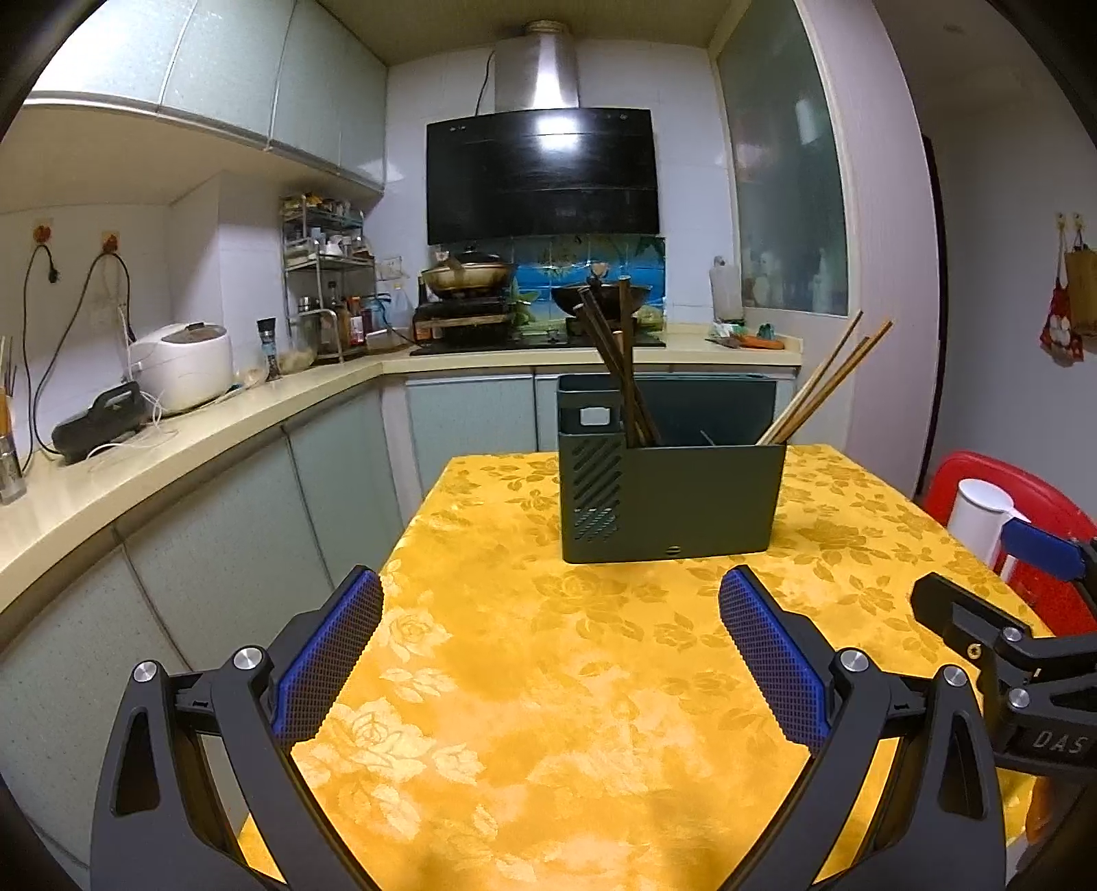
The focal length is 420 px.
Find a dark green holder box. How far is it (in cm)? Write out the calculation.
Position in the image: (687, 496)
Endpoints: (670, 374), (674, 558)
Apparent size = √((674 - 670)² + (558 - 374)²) = 184 px
Real size ≈ 17.1 cm
Depth = focal length · real size / apparent size = 420 · 17.1 / 184 = 39.0 cm
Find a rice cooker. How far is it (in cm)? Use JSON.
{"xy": [192, 372], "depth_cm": 70.0}
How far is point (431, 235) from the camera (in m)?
1.368
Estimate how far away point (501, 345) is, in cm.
117.7
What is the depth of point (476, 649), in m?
0.287
